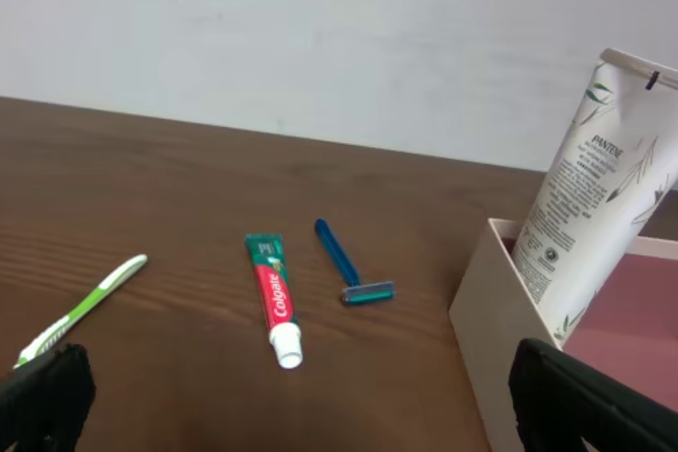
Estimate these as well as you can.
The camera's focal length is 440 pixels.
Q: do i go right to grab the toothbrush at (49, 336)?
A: No
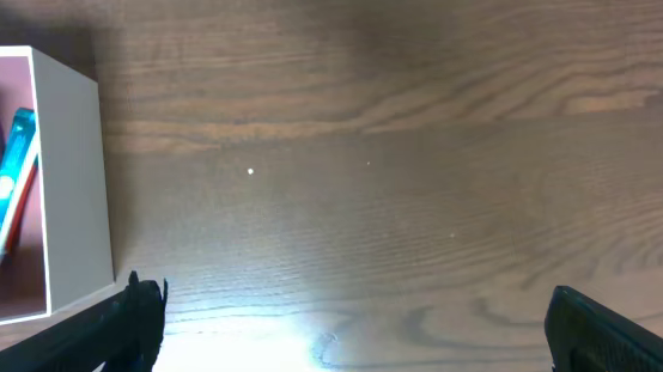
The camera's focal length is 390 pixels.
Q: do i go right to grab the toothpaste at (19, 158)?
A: No
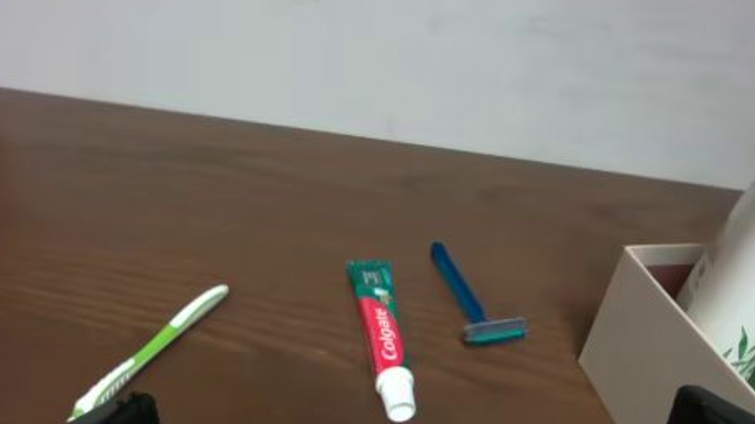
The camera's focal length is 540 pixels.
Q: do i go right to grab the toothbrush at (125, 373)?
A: No
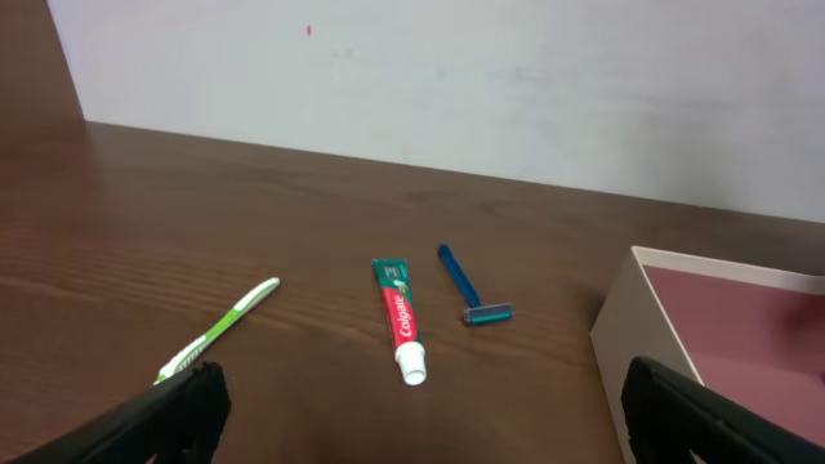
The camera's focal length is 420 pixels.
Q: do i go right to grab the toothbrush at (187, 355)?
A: No
